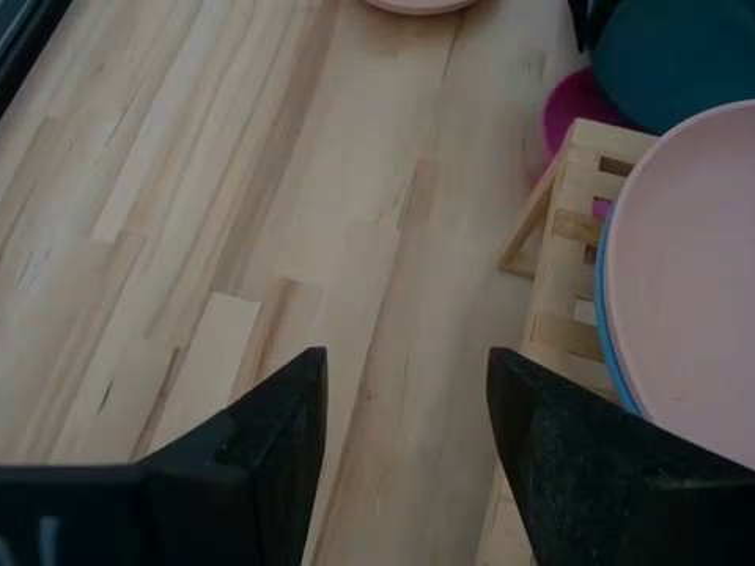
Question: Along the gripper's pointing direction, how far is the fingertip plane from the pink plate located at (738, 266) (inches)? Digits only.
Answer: 4.1

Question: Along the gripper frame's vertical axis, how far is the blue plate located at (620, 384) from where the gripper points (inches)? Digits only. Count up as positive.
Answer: -1.7

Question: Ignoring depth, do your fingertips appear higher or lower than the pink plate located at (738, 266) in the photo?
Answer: Lower.

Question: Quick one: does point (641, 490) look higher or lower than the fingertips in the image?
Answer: Lower.

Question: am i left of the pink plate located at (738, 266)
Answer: Yes.

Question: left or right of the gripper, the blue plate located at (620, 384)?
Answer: right

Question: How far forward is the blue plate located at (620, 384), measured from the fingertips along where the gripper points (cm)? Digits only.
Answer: 6.9

